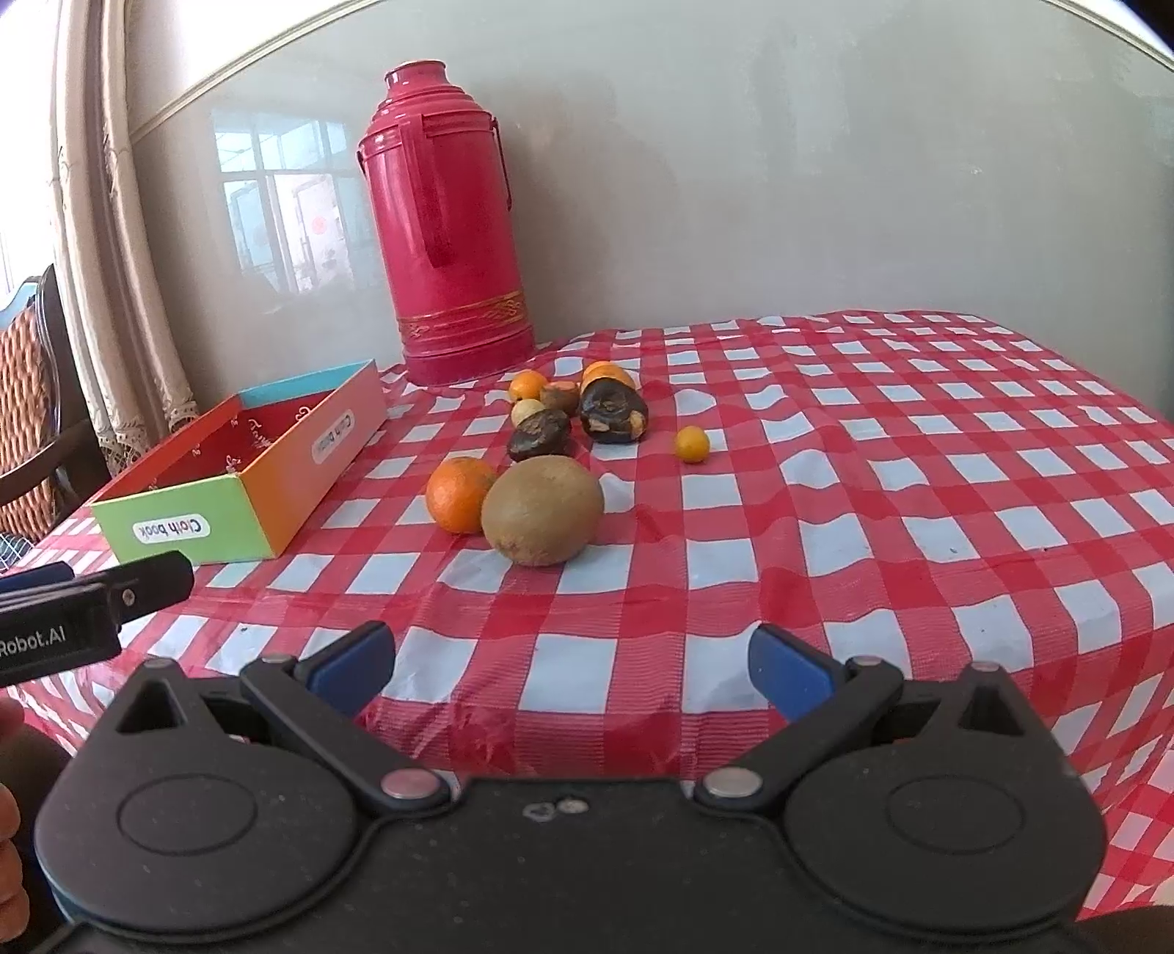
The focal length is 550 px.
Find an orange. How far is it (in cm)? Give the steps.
Location: (458, 485)
Endpoints: (447, 530), (468, 457)
Span in the image = √((468 − 447)² + (530 − 457)²) = 76 px
Physical span ≈ 3.8 cm
Distance = focal length × physical span / span in the image = 550 × 3.8 / 76 = 27.5 cm
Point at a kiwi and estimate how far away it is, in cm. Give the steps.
Location: (544, 508)
Endpoints: (508, 558), (577, 463)
Span in the image = √((577 − 508)² + (558 − 463)²) = 117 px
Physical span ≈ 5.1 cm
Distance = focal length × physical span / span in the image = 550 × 5.1 / 117 = 24.0 cm
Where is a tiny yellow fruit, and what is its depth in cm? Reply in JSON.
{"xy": [690, 445], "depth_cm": 29.7}
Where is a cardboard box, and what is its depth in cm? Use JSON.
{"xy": [230, 488], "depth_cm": 25.8}
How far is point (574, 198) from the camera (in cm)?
57.1
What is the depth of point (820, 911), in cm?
3.6
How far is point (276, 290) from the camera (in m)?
0.659
